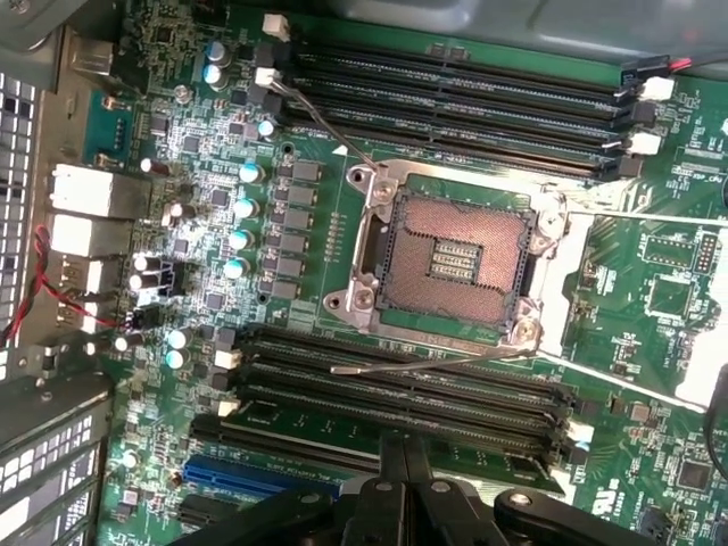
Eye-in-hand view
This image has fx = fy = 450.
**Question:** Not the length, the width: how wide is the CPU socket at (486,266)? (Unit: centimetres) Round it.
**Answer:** 9 centimetres

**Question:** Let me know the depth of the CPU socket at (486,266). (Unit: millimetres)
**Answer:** 192 millimetres

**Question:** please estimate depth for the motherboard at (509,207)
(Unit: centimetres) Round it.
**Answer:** 19 centimetres

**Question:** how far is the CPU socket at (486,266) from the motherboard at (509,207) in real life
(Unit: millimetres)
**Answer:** 27 millimetres

